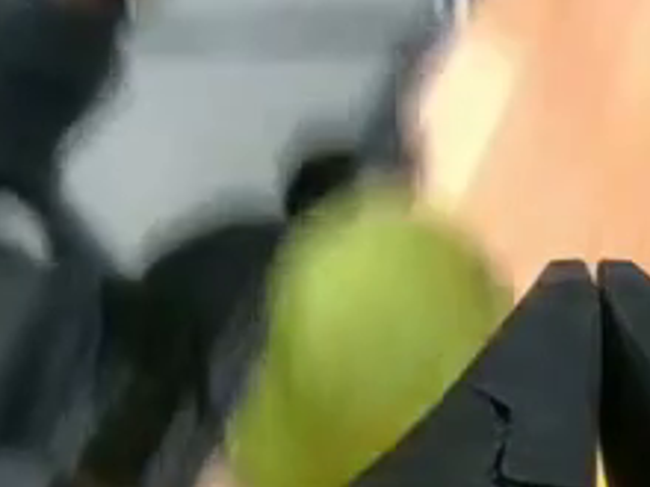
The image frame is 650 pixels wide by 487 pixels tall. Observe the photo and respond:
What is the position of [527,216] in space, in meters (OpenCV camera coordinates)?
(0.074, -0.009, 0.342)

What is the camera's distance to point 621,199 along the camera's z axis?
33.0cm

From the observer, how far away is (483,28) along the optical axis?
440mm

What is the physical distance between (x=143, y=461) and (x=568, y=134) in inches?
7.52

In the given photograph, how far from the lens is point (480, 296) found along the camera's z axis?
24.5 centimetres

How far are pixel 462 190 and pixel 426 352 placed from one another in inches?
5.74

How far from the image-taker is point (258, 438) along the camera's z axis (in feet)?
0.879

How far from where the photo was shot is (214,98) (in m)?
2.112

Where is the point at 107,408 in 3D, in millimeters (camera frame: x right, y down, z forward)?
(-61, 47, 302)

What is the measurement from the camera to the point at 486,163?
371 millimetres

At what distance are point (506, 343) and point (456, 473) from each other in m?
0.023

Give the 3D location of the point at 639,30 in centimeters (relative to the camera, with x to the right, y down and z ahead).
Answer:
(13.7, -9.2, 39.6)

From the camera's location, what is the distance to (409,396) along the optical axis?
0.227 m

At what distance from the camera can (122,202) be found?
195.5 centimetres

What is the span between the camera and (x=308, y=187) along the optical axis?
0.400 m
